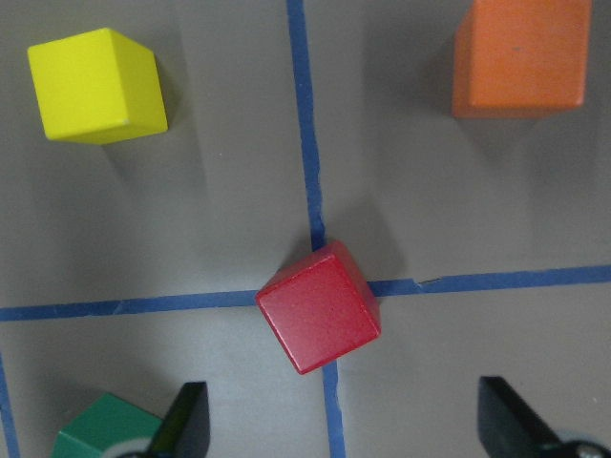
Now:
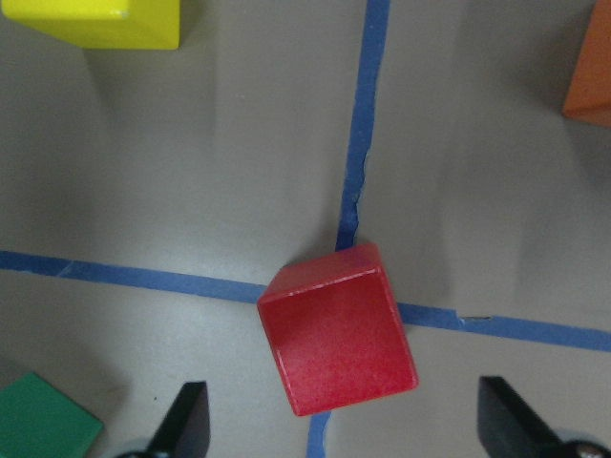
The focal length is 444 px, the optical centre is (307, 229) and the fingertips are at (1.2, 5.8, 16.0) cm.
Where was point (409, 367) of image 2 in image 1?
[370, 322]
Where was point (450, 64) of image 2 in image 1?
[362, 98]
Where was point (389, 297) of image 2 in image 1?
[345, 273]
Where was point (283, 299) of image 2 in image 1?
[272, 291]
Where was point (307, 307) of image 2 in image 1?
[290, 294]
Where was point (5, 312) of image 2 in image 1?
[79, 350]
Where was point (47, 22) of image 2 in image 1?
[76, 136]
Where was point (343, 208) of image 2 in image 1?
[310, 219]
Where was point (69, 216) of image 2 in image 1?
[113, 267]
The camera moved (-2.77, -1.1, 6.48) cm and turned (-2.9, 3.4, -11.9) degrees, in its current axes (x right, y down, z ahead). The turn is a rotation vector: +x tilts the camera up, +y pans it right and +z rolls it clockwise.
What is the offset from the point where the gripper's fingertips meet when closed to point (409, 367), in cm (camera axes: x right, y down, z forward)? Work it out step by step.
In image 1: (370, 322)
Lens distortion: small
Without the rotation = (370, 322) rotated by (2.9, -3.4, 11.9) degrees = (325, 307)
Parallax in x = 325 - 409 = -84 px
Pixels from centre = 325 - 307 = 18 px
Depth = (focal length × move right - pixels from centre × move ahead) / parallax = (444 × (-2.77) - 18 × 6.48) / (-84) = (-1229.88 - 116.64) / (-84) = -1346.52 / (-84) = 16.0 cm
Right of the camera = (x - centre x) × depth / focal length = (409 - 307) × 16.0 / 444 = 3.7 cm
Down from the camera = (y - centre y) × depth / focal length = (367 - 229) × 16.0 / 444 = 5.0 cm
Offset = (right, down, depth) - fingertips = (3.7, 5.0, 16.0) - (1.2, 5.8, 16.0) = (2.5, -0.8, 0.0) cm
If I closed now, would that point be between the fingertips? maybe
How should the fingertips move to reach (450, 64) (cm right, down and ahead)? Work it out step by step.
In image 1: (362, 98)
Lens distortion: small
Without the rotation = (362, 98) rotated by (2.9, -3.4, 11.9) degrees = (365, 86)
Parallax in x = 365 - 450 = -85 px
Pixels from centre = 365 - 307 = 58 px
Depth = (focal length × move right - pixels from centre × move ahead) / parallax = (444 × (-2.77) - 58 × 6.48) / (-85) = (-1229.88 - 375.84) / (-85) = -1605.72 / (-85) = 18.9 cm
Right of the camera = (x - centre x) × depth / focal length = (450 - 307) × 18.9 / 444 = 6.1 cm
Down from the camera = (y - centre y) × depth / focal length = (64 - 229) × 18.9 / 444 = -7.0 cm
Offset = (right, down, depth) - fingertips = (6.1, -7.0, 18.9) - (1.2, 5.8, 16.0) = (4.9, -12.8, 2.9) cm
If I closed now, would that point be between the fingertips? no
